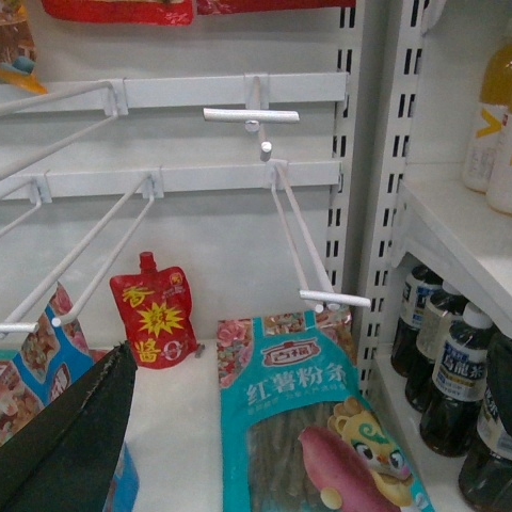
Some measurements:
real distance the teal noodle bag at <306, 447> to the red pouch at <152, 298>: 27 centimetres
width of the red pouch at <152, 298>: 9 centimetres
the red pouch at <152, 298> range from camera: 55 centimetres
